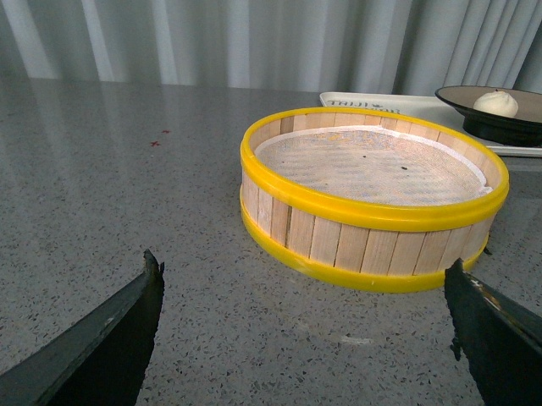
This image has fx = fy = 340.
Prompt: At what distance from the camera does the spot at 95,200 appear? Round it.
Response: about 32 centimeters

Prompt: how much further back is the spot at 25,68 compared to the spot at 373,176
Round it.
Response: about 40 centimeters

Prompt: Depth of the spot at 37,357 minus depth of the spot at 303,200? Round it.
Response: about -15 centimeters

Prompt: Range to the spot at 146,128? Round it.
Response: about 49 centimeters

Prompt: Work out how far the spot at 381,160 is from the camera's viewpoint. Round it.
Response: about 36 centimeters

